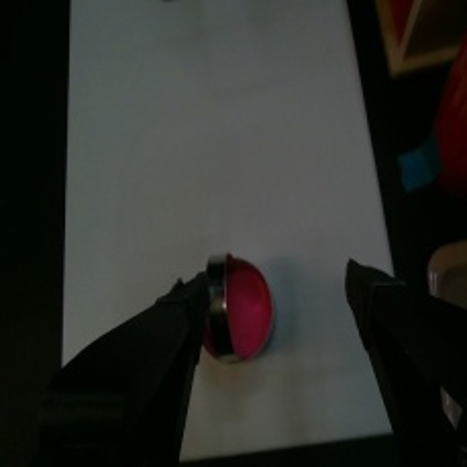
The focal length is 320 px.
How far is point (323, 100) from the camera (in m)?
0.27
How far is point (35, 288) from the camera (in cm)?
28.4
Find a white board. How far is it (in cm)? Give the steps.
Pixel: (206, 131)
Edge pixels: (66, 223), (384, 223)
Apparent span = 384 - 66 = 318 px
True span ~ 27.7 cm
Distance = focal length * true span / apparent span = 320 * 27.7 / 318 = 27.9 cm
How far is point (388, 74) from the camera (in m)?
0.27
